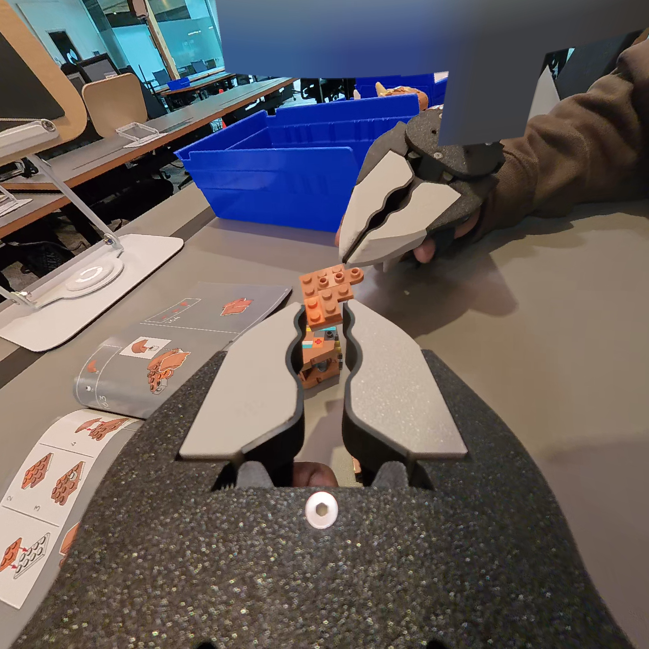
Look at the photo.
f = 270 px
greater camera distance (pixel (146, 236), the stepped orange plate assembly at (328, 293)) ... Pixel (146, 236)
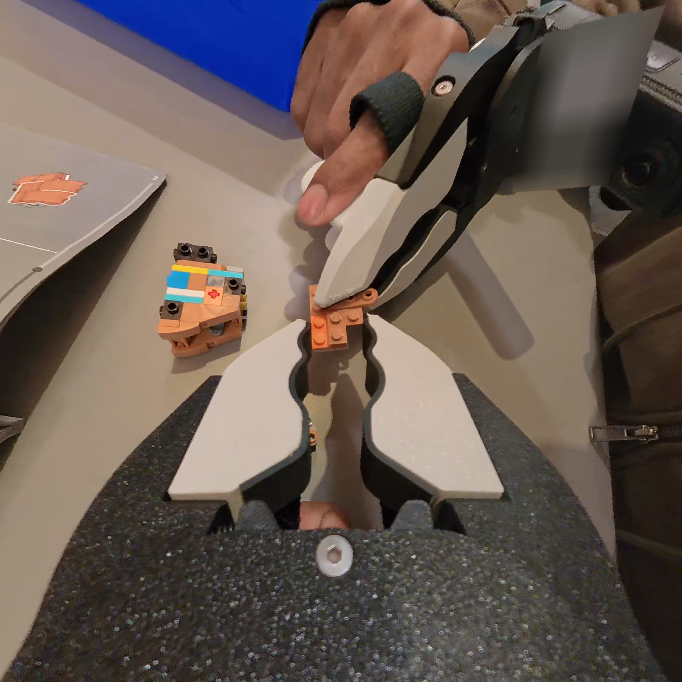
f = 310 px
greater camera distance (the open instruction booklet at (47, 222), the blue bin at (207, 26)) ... The blue bin
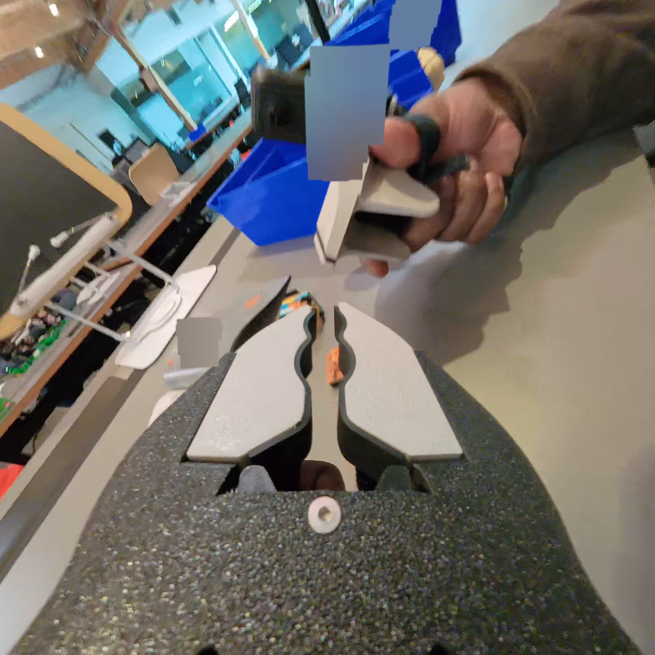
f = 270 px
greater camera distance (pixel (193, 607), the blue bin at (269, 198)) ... The blue bin at (269, 198)
